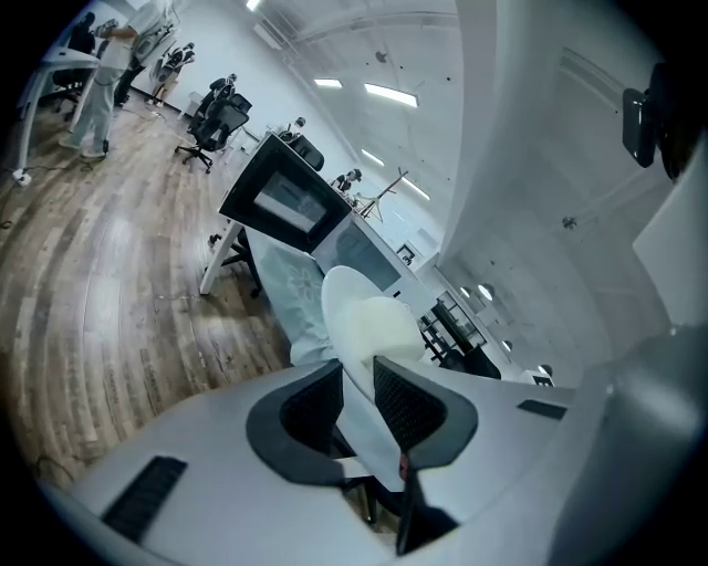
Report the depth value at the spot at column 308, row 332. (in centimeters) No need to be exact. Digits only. 40
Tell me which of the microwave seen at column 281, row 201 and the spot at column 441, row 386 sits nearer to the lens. spot at column 441, row 386
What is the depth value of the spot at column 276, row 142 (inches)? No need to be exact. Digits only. 11
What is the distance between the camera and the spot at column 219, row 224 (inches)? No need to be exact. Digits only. 54
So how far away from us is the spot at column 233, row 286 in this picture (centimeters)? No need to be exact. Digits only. 112
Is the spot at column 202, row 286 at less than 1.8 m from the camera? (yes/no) Yes
